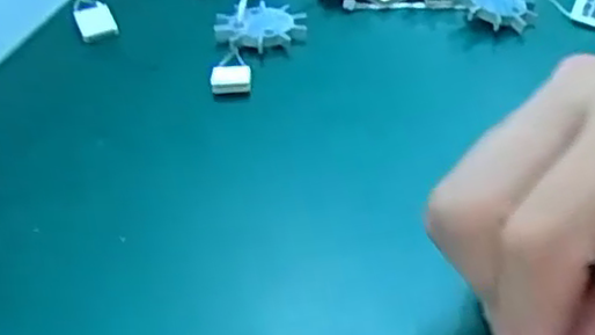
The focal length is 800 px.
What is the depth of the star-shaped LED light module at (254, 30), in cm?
36.3
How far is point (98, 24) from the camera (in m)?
0.360
